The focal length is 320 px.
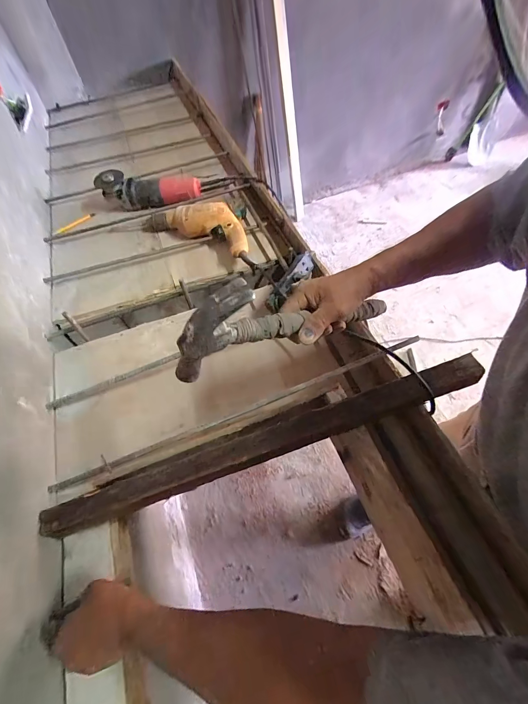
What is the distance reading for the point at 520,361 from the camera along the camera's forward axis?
291 mm

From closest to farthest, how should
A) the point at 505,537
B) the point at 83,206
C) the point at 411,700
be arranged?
1. the point at 411,700
2. the point at 505,537
3. the point at 83,206

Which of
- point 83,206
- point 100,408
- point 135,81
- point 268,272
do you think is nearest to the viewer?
point 100,408

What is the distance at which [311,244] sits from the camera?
196.8 centimetres

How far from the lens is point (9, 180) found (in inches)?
30.97

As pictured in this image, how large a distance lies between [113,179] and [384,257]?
799mm

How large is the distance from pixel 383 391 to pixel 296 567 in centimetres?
90.8

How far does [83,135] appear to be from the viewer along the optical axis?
1180 millimetres

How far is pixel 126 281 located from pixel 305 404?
55.1cm

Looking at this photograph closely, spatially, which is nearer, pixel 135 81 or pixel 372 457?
pixel 372 457

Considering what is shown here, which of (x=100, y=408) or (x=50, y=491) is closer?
(x=50, y=491)

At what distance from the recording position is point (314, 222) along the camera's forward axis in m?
2.068

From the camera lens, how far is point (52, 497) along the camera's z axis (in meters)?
0.488

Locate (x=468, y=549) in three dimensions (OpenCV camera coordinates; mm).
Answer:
(274, 264, 422)

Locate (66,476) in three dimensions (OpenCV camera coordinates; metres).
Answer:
(-0.343, 0.217, 0.550)

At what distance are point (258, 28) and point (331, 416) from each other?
1.746m

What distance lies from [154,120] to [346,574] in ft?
6.219

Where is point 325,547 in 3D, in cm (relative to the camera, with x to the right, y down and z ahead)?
(21.4, 68.3, 110.1)

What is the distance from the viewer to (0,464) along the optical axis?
431 mm

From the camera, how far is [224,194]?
879 mm

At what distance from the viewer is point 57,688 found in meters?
0.390

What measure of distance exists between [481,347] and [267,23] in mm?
1747

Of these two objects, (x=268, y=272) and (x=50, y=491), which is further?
(x=268, y=272)
